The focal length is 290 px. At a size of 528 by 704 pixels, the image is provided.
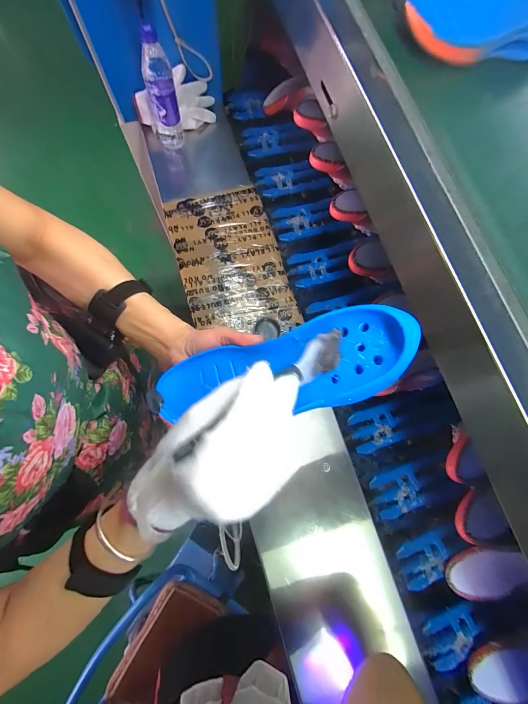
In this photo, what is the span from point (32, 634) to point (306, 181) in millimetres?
968

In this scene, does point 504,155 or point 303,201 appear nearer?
point 504,155

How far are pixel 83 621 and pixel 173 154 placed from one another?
0.93m

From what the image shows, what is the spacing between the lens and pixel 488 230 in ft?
1.03

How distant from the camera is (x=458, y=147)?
1.100ft

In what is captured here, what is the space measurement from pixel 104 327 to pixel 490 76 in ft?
1.90

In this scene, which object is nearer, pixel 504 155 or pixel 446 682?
pixel 504 155

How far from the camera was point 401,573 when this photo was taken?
0.59 meters

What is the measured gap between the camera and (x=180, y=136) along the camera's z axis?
2.459 ft

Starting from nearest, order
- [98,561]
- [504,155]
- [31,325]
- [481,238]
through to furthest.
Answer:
[31,325] → [98,561] → [481,238] → [504,155]

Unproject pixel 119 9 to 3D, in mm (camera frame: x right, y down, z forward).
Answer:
(-286, -680, 571)

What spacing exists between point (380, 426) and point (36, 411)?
0.64 m

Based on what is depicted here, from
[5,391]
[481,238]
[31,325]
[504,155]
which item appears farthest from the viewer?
[504,155]

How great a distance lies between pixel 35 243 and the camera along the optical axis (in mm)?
314

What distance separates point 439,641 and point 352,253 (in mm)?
811

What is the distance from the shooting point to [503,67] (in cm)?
36.9

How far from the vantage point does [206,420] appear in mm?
207

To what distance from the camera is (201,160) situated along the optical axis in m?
0.83

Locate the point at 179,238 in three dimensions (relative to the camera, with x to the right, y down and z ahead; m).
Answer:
(-0.205, -0.276, 0.697)

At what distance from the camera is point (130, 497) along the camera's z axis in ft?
0.74

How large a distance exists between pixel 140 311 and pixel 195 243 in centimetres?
41.6

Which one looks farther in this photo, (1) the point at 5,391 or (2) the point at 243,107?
(2) the point at 243,107

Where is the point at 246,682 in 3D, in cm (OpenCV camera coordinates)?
(-3.2, 60.0, 52.1)
